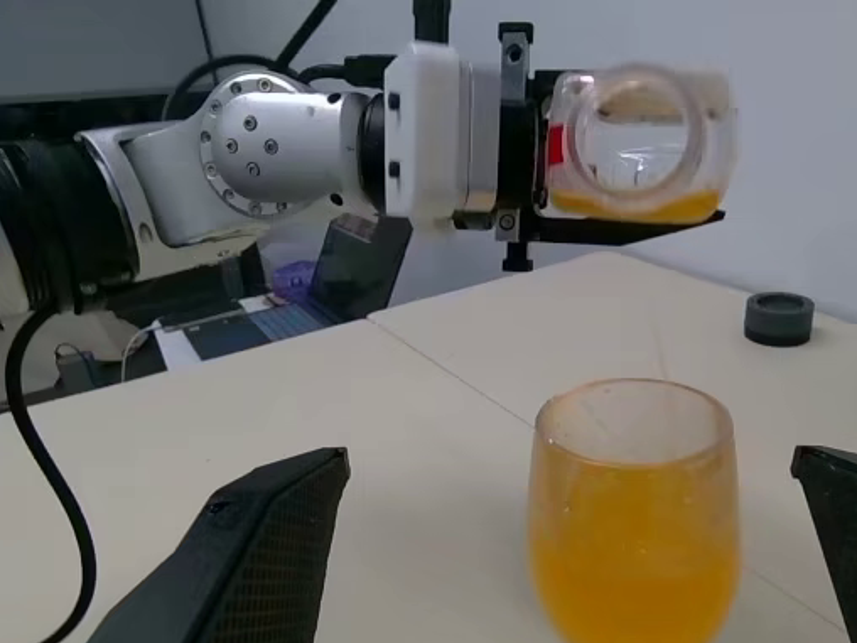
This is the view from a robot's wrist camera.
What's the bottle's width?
The true width of the bottle is 62 mm.

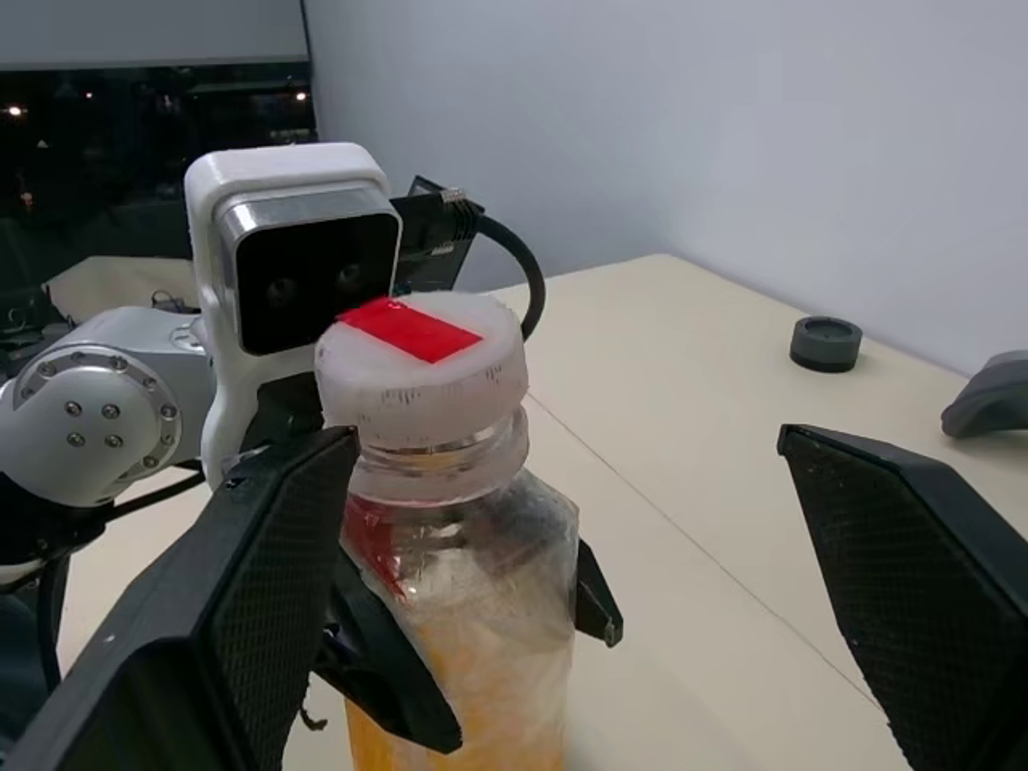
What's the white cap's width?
The true width of the white cap is 41 mm.

